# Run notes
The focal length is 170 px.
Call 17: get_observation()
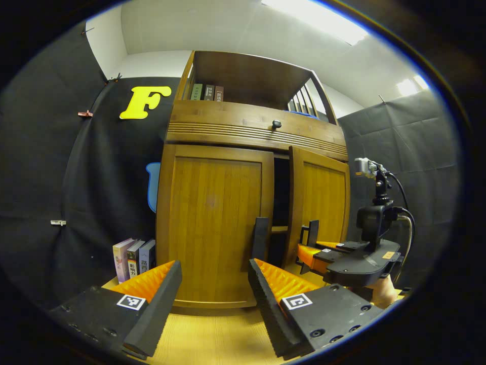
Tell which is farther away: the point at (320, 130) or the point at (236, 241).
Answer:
point at (320, 130)
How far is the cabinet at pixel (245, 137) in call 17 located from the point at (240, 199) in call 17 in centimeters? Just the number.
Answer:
17.7
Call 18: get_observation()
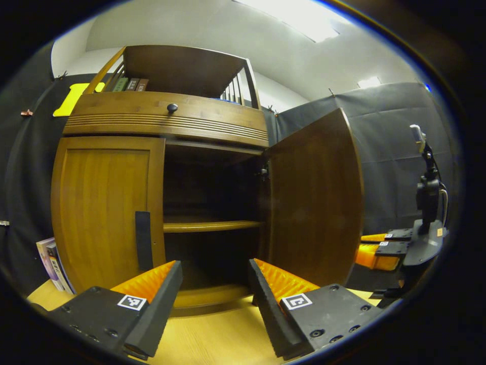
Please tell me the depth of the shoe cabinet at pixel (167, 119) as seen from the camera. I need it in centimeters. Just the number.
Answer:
33.2
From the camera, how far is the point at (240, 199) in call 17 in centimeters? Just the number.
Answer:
38.0
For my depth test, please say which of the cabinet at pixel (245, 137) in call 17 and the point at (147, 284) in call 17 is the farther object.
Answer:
cabinet at pixel (245, 137) in call 17
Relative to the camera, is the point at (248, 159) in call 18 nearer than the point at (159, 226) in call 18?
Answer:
No
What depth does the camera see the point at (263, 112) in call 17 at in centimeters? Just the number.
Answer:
43.1
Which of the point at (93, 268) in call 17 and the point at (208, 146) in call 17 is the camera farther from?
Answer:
point at (93, 268) in call 17
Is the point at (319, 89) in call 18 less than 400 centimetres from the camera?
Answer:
Yes
